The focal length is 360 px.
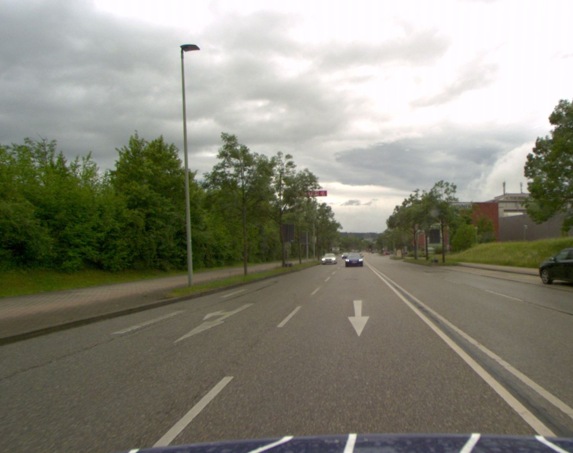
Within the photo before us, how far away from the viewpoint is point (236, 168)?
19878 mm

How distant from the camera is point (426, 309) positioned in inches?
363

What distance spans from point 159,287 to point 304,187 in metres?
13.9

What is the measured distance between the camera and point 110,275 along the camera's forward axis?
22648 mm

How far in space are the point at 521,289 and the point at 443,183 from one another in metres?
26.6

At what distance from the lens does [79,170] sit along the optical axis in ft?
74.1

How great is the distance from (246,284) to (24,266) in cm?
983

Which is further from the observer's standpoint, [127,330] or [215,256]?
[215,256]

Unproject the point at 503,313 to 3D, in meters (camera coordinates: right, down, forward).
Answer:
(5.60, 2.21, 8.36)

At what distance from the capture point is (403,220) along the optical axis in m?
49.0

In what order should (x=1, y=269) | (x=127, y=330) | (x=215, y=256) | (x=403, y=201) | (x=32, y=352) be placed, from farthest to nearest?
(x=403, y=201) > (x=215, y=256) > (x=1, y=269) > (x=127, y=330) > (x=32, y=352)

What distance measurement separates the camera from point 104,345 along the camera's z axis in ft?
25.2

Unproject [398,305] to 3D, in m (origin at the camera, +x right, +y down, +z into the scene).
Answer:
(3.31, 2.30, 10.06)

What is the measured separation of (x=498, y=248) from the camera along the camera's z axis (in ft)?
133

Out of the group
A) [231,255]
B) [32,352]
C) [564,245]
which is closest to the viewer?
[32,352]

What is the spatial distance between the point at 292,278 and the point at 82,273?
11.1 metres

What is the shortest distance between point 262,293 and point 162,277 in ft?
32.2

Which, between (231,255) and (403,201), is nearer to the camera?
(231,255)

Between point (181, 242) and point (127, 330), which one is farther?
point (181, 242)

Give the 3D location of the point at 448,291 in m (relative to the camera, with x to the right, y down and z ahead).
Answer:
(6.29, 2.48, 12.99)

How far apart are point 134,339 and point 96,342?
0.73 m

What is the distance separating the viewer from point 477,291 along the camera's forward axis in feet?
42.0

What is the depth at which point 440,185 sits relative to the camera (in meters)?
37.0
